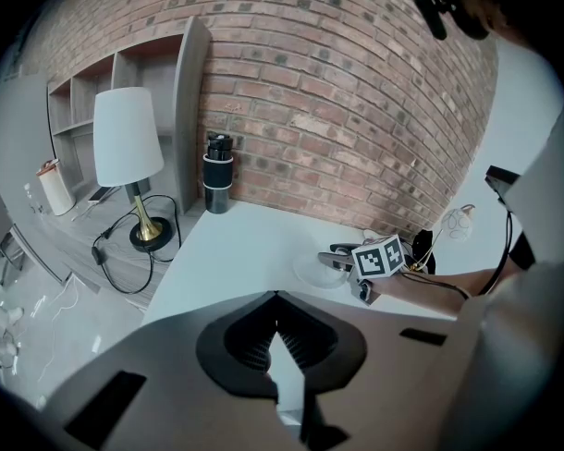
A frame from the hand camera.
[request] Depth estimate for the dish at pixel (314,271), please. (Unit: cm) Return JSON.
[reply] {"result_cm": 39.0}
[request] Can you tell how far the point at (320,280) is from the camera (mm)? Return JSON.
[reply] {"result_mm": 369}
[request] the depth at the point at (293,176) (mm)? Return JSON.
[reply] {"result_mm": 507}
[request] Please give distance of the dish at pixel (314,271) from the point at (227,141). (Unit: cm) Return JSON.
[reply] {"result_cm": 44.2}
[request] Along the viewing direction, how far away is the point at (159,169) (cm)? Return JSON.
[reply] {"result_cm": 22.4}
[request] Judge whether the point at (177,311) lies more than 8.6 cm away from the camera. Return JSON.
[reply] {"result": true}
